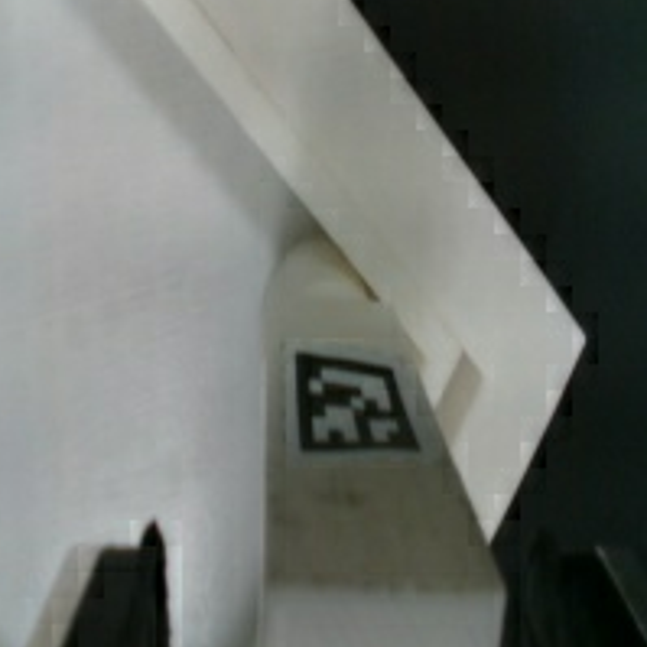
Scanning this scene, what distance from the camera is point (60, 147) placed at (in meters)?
0.14

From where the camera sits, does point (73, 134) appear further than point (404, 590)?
Yes

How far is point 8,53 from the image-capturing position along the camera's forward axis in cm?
13.1

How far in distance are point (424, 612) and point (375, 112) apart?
0.07 metres

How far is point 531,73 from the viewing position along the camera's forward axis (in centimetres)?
14.9

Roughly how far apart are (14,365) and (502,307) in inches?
5.28

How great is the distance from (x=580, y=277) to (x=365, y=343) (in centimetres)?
9.0

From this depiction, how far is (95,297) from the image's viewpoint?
14.4 cm

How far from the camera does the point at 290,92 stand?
0.12 m

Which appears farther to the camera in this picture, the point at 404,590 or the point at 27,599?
the point at 27,599

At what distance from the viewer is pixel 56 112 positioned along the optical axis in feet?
0.44

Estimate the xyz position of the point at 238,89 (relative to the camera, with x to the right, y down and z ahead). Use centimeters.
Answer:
(-1.9, -2.9, 11.3)

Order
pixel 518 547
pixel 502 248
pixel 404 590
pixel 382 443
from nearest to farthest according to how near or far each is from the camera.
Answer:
pixel 404 590, pixel 382 443, pixel 502 248, pixel 518 547

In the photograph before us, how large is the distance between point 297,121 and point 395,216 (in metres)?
0.03

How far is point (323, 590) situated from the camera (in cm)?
6.4

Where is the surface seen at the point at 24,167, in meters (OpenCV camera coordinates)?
(-0.080, -0.023, 0.136)

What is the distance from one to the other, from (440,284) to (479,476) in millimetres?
34

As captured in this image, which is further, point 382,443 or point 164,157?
point 164,157

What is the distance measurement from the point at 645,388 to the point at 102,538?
17.7cm

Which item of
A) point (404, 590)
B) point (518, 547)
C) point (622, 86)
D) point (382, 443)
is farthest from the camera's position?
point (518, 547)

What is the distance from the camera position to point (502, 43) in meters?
0.15

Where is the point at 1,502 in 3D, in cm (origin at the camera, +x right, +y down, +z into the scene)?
(-9.6, 3.0, 15.3)

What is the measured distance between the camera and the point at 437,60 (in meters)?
0.14
